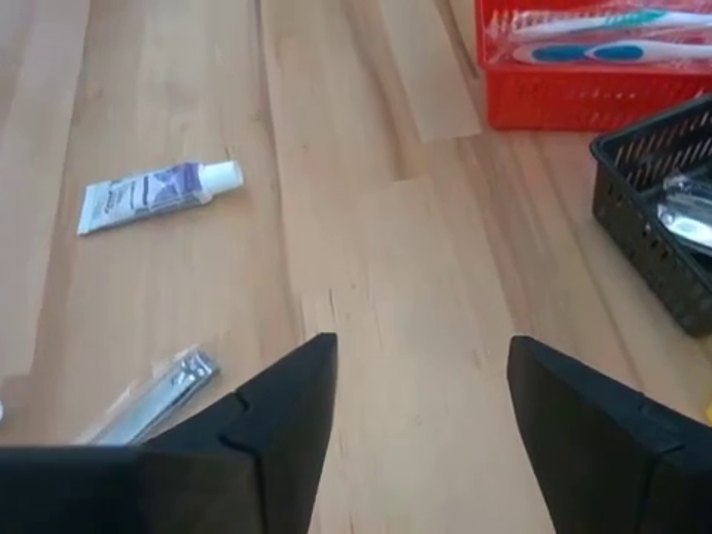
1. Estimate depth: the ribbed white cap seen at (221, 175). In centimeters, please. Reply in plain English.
In this image, the depth of the ribbed white cap seen at (221, 175) is roughly 28.2cm.
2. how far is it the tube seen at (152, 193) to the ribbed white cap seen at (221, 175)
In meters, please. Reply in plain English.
A string stretched from the tube seen at (152, 193) to the ribbed white cap seen at (221, 175) would measure 0.041m.
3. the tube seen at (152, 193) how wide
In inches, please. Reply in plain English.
The true width of the tube seen at (152, 193) is 1.0in.
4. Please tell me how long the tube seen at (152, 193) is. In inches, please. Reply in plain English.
Measured end to end, the tube seen at (152, 193) is approximately 3.9in.
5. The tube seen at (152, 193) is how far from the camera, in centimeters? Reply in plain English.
The distance from the camera to the tube seen at (152, 193) is 28.0cm.
